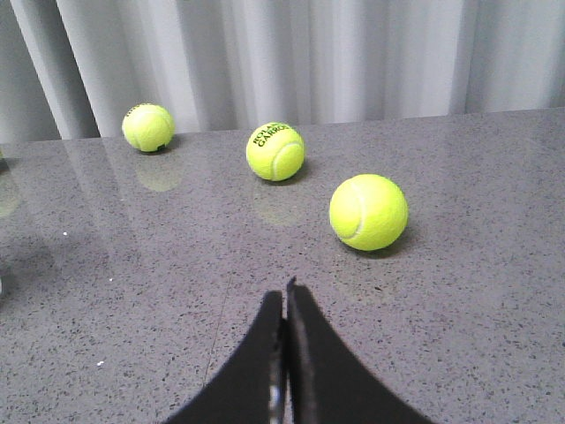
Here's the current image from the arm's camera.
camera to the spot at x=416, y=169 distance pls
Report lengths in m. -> 0.508 m
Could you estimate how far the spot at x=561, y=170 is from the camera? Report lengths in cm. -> 47.4 cm
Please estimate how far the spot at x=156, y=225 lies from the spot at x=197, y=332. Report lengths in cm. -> 16.4 cm
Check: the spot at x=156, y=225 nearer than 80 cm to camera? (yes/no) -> yes
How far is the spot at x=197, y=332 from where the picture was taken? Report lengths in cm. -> 32.5 cm
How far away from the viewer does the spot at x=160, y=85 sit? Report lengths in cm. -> 66.8 cm
